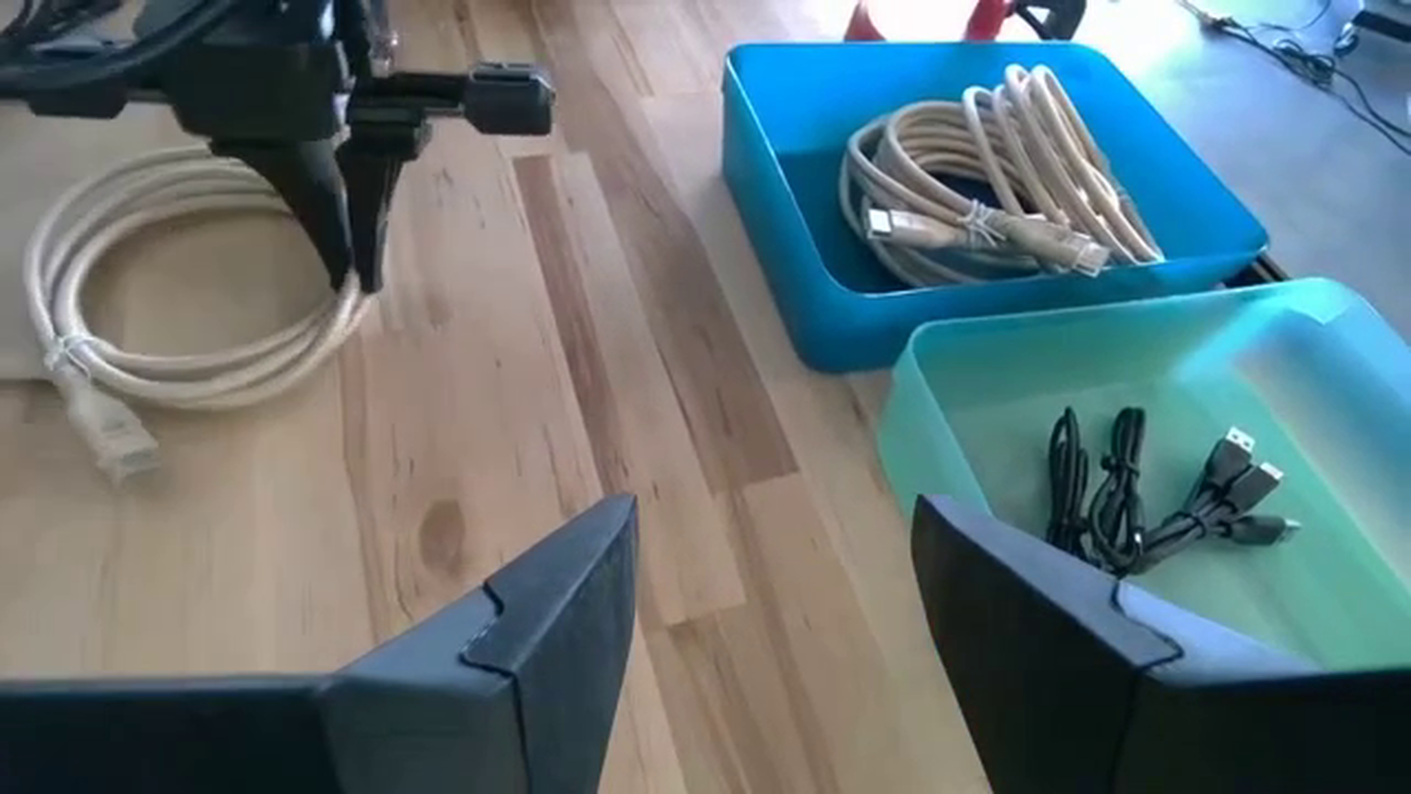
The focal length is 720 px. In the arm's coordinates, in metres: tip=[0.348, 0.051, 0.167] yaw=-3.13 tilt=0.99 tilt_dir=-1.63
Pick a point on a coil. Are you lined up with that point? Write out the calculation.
Coil: pixel (155, 331)
Going straight down, the gripper lands at: (698, 744)
Error right in the image ≈ -0.244 m
Error up in the image ≈ 0.159 m
Image right, in the arm's axes = (cos(yaw), sin(yaw)) = (cos(-3.13), sin(-3.13)) = (-1.000, -0.012)
Image up, in the arm's axes = (-sin(yaw), cos(yaw)) = (0.012, -1.000)
Move = error right × image right + error up × image up = -0.244 × (-1.000, -0.012) + 0.159 × (0.012, -1.000) = (0.246, -0.156) m
New position = tip + move = (0.348, 0.051) + (0.246, -0.156) = (0.594, -0.105) m
Length of the move = √(0.246² + (-0.156)²) = 0.291 m
Lined up (within 0.02 m)? 0.291 ≥ 0.02, so no
